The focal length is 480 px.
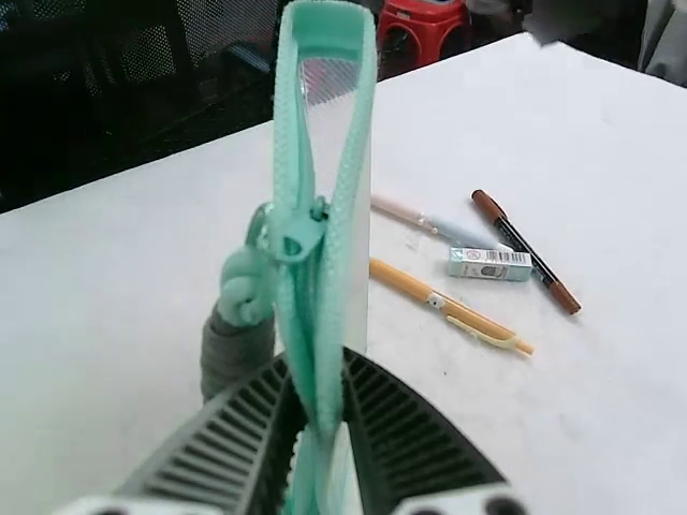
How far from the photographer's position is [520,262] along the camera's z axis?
0.362 metres

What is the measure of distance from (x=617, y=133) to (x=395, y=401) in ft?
1.638

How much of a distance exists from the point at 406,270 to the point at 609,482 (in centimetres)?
18.7

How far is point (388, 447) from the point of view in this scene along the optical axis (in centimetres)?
9.2

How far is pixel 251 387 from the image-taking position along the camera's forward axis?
0.352 ft

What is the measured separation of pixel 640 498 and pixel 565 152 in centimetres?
32.9

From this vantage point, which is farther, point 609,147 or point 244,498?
point 609,147

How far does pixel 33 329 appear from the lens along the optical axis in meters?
0.351

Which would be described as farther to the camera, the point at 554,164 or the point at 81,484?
the point at 554,164

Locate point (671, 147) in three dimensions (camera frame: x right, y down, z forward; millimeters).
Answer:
(319, -111, 476)

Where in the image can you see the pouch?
[288, 150]

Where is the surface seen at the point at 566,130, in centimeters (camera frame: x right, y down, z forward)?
(22.8, -13.5, 50.3)

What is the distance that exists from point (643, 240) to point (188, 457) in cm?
40.4

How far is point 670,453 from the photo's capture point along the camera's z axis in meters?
0.263

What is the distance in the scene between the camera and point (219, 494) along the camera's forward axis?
0.082 metres

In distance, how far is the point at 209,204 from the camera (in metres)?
0.427

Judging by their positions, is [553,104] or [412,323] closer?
[412,323]

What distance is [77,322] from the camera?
35.1 centimetres
